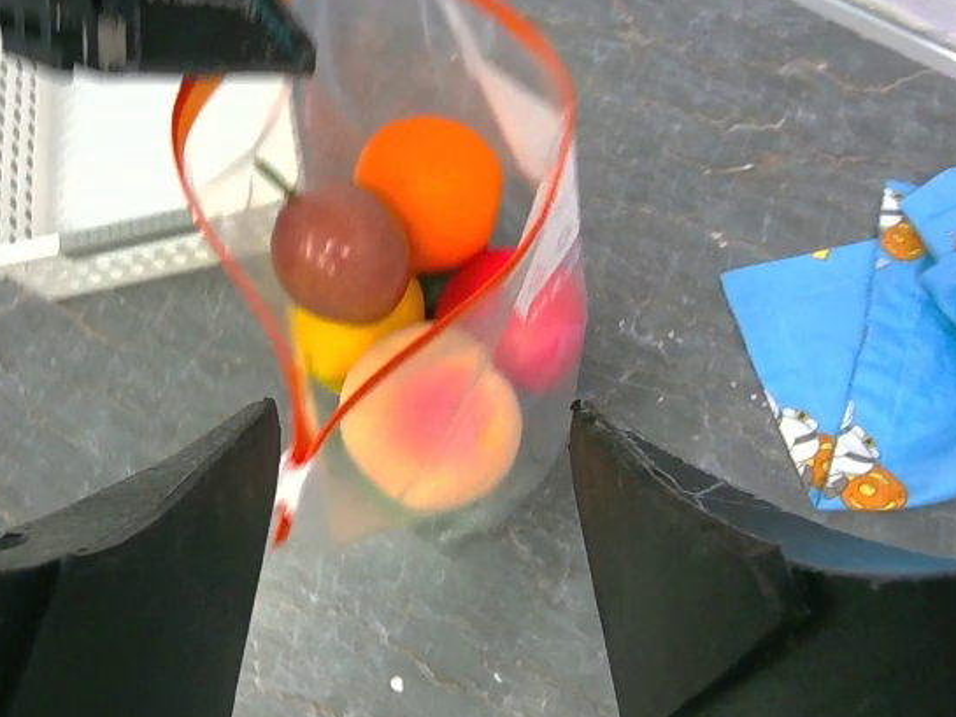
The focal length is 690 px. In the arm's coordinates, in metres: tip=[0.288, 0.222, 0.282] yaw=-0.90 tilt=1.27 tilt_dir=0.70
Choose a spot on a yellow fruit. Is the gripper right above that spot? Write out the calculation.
Yellow fruit: at (332, 346)
Spot straight below the gripper: (453, 501)
Offset right in the image ≈ -0.051 m
Offset up in the image ≈ 0.063 m
Image right, in the arm's axes = (cos(yaw), sin(yaw)) = (cos(-0.90), sin(-0.90)) = (0.622, -0.783)
Image up, in the arm's axes = (-sin(yaw), cos(yaw)) = (0.783, 0.622)
Move = offset right × image right + offset up × image up = -0.051 × (0.622, -0.783) + 0.063 × (0.783, 0.622) = (0.018, 0.079) m
Goal = tip + move = (0.288, 0.222) + (0.018, 0.079) = (0.306, 0.301) m
Distance to move = √(0.018² + 0.079²) = 0.081 m
Lined up (within 0.02 m)? 0.081 ≥ 0.02, so no
